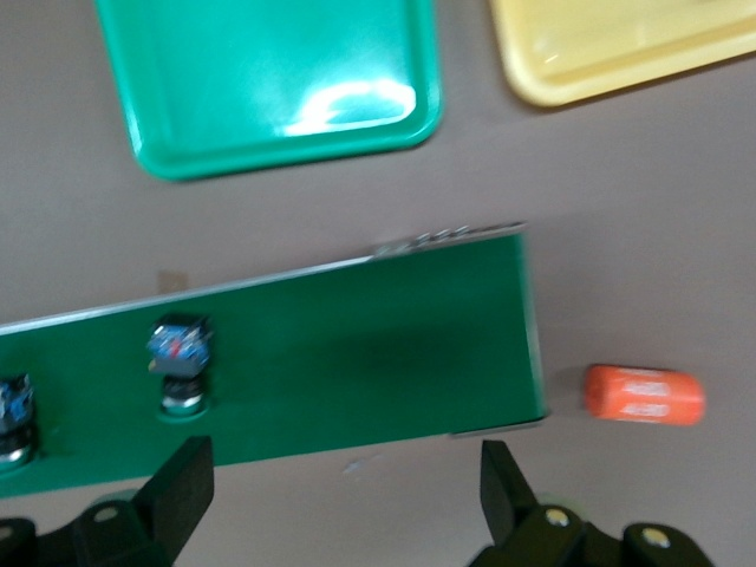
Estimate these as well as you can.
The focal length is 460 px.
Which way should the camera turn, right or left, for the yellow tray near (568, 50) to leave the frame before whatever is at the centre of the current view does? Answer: Left.
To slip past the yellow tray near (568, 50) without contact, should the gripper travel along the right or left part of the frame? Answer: Left.
